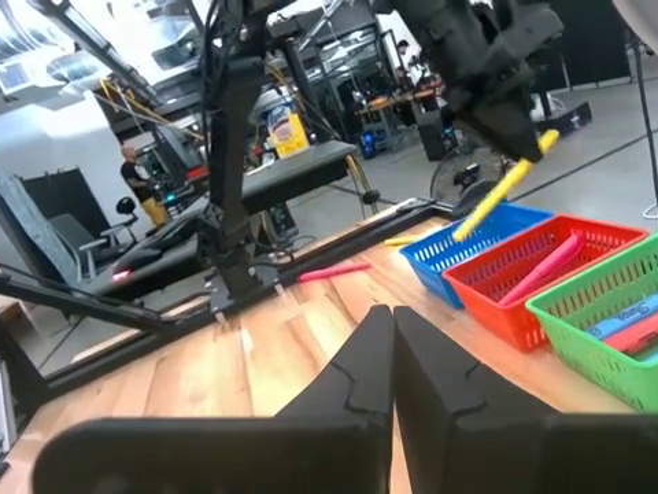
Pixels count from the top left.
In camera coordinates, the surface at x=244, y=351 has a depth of 603 mm.
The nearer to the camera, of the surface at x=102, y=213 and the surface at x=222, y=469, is the surface at x=222, y=469.
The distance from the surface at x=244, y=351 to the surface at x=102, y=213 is 5138 mm.
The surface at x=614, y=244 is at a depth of 395 mm.
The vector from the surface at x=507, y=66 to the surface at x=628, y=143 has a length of 3855 mm.
